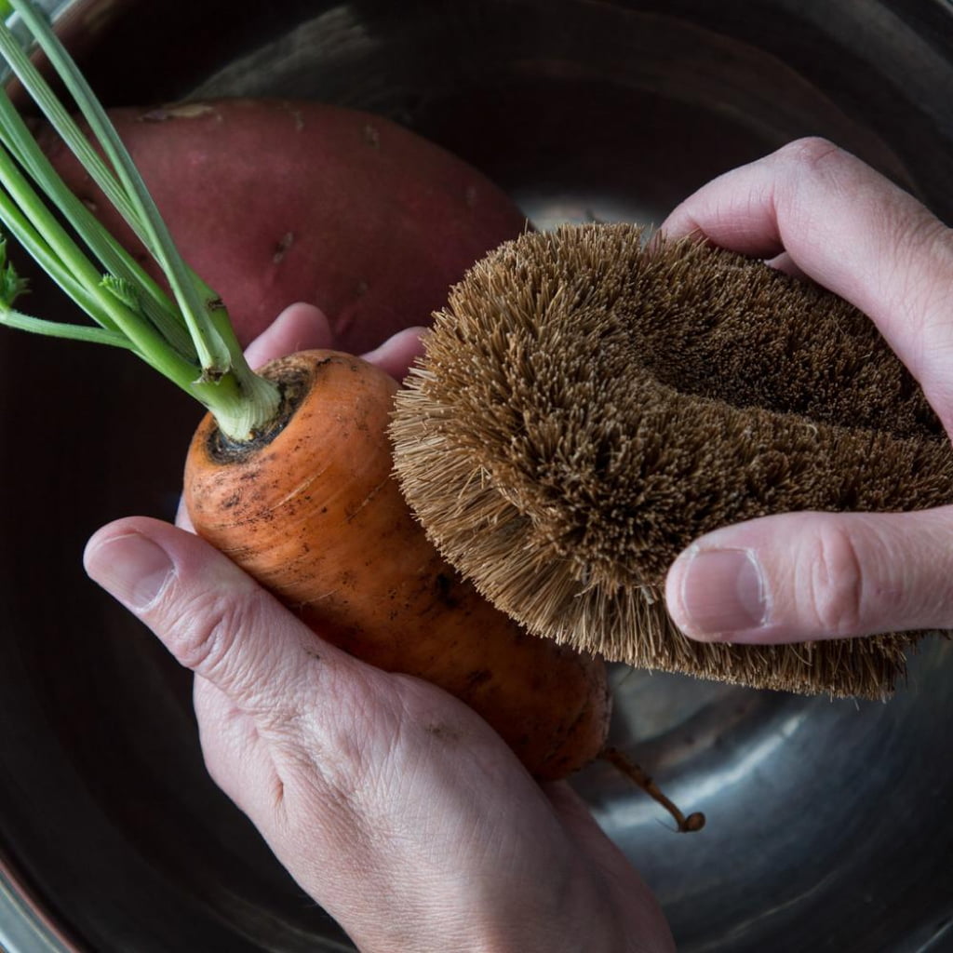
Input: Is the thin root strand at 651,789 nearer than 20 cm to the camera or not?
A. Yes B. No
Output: B.
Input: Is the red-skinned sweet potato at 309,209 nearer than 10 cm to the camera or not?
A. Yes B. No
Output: B.
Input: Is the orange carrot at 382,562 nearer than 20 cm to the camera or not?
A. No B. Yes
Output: A.
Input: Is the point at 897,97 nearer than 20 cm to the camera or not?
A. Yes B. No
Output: B.
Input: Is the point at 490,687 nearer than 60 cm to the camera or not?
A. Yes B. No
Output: A.
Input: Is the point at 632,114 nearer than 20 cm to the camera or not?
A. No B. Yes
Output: A.
